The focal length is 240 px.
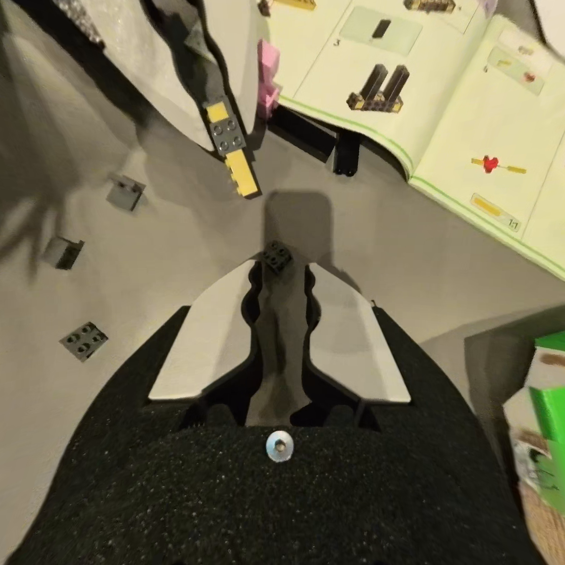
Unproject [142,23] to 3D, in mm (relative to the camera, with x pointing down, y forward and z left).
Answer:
(-108, 99, 59)

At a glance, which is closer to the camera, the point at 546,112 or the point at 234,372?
the point at 234,372

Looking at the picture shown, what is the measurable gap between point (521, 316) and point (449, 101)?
17.9 centimetres

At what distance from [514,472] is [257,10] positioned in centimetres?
38.9

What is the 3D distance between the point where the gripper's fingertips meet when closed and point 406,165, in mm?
116

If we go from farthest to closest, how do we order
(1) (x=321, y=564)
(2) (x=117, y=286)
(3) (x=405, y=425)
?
(2) (x=117, y=286), (3) (x=405, y=425), (1) (x=321, y=564)

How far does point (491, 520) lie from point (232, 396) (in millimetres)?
59

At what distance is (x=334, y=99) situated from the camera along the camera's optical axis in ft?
0.56

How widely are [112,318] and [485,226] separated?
0.27 meters

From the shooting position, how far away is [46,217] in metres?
0.15

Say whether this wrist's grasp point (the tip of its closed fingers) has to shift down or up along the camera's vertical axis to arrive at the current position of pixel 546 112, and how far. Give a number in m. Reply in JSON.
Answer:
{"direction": "up", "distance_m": 0.134}

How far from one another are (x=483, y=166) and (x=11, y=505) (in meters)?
0.39

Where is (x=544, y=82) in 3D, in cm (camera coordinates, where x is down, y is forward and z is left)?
(-17.1, 20.3, -22.5)

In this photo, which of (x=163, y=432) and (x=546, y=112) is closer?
(x=163, y=432)

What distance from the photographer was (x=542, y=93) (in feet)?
0.66

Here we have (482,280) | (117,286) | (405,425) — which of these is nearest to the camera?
(405,425)

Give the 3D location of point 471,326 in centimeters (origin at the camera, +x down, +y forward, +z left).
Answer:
(3.3, 17.9, -14.3)

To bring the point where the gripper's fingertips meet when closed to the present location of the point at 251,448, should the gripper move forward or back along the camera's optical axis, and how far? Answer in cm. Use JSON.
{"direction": "back", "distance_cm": 9.4}

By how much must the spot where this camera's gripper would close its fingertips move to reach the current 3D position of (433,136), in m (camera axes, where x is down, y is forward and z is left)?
(-0.104, 0.042, -0.117)

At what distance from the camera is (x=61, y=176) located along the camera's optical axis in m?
0.15

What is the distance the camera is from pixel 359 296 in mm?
100

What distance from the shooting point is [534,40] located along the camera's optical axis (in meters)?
0.21

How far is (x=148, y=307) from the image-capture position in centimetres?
15.2

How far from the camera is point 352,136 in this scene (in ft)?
0.56

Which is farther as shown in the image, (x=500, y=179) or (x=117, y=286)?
(x=500, y=179)

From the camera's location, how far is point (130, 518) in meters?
0.04

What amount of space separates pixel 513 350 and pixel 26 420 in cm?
33.1
